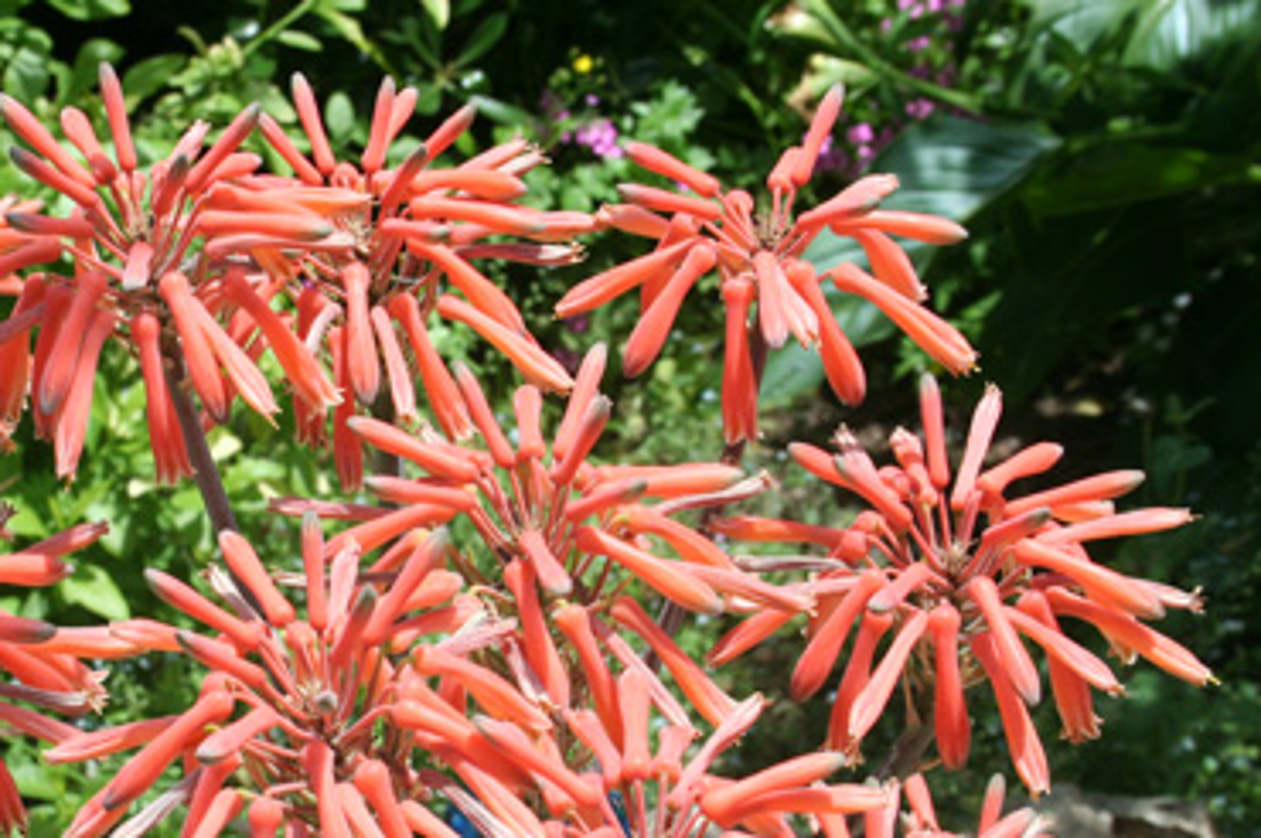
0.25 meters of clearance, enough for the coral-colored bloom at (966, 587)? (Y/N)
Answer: Y
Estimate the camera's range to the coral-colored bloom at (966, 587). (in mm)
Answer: 595 millimeters
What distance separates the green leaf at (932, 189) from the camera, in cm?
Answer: 130.2 centimeters
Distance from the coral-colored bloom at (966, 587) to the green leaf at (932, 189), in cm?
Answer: 75.3 centimeters
